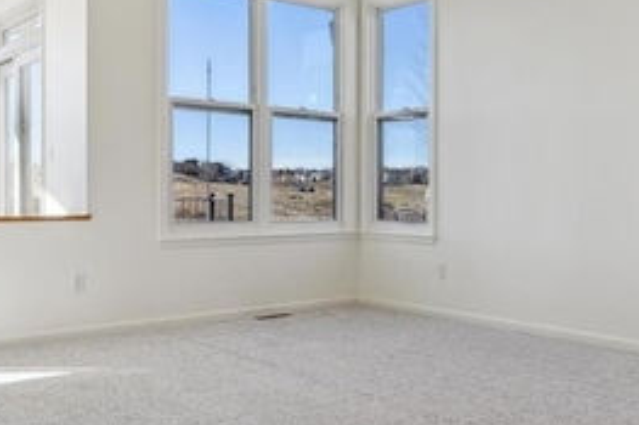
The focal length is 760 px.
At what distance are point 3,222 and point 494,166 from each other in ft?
9.82

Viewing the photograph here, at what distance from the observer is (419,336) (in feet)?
15.4

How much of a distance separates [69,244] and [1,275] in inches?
16.0

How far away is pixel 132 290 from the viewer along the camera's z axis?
5.16 m

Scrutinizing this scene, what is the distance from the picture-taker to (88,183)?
197 inches

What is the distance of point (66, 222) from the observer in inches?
195

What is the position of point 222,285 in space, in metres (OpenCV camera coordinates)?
(-0.65, 0.50, 5.50)

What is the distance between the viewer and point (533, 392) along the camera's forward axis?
11.0ft

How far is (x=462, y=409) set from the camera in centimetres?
314

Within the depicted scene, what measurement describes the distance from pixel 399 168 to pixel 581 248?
1.83 meters

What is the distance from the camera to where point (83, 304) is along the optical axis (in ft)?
16.4

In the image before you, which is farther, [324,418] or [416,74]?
[416,74]

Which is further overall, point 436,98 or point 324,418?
point 436,98

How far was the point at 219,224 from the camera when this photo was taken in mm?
5615

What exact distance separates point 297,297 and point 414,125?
1.57 meters

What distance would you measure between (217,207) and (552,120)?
246 cm

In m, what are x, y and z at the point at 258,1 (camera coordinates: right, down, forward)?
(-0.42, -1.56, 5.72)

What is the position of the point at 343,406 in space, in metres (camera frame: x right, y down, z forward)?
(0.12, 0.81, 3.24)

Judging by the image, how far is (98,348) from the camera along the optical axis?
4.59 metres

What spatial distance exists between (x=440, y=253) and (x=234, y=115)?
181cm
